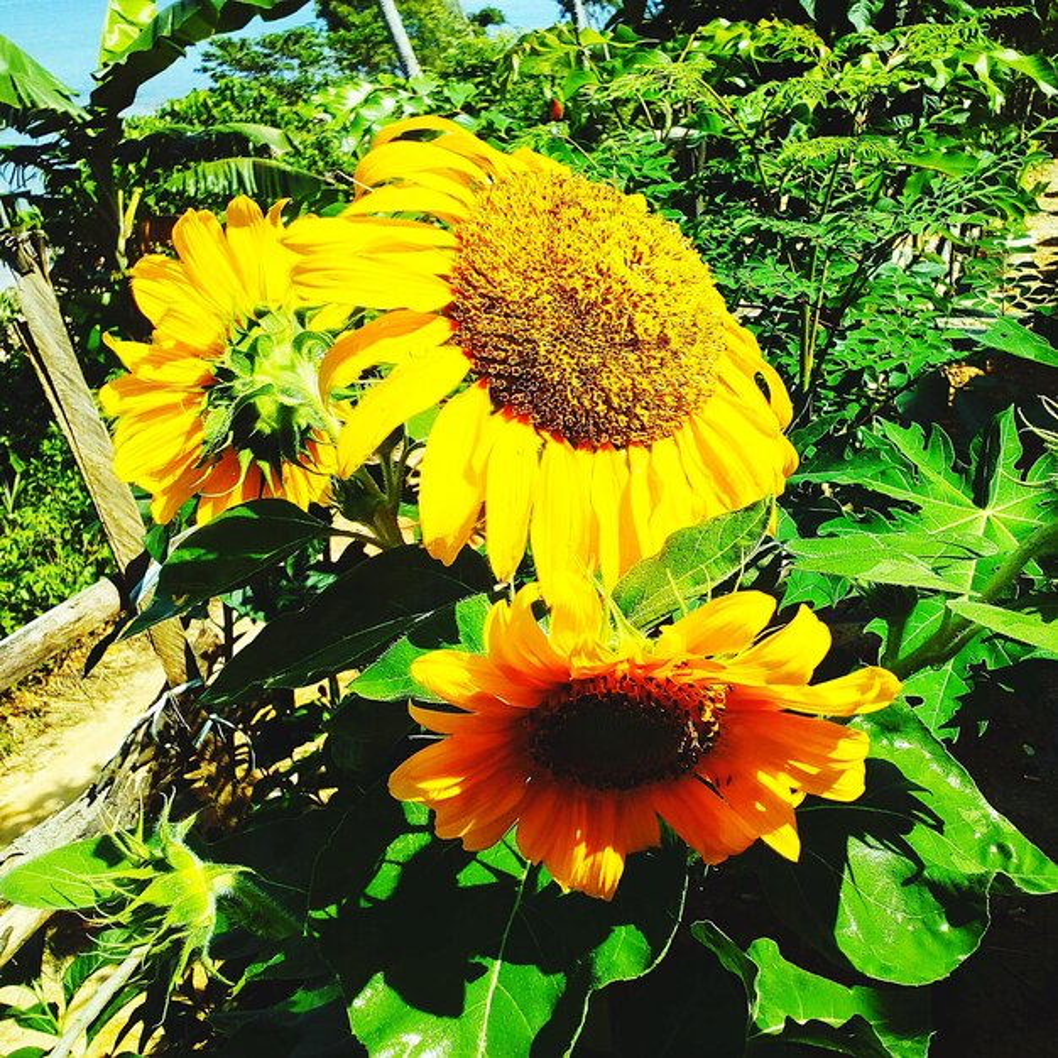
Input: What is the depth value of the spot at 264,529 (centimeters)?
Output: Roughly 56.4 centimeters.
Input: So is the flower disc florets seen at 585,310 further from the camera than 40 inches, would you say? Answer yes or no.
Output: No.
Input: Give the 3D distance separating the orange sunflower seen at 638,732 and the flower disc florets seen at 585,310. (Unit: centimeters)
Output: Roughly 13.9 centimeters.
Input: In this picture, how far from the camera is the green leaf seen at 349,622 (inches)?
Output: Roughly 21.4 inches.
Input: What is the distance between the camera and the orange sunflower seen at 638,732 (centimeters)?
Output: Roughly 47.9 centimeters.
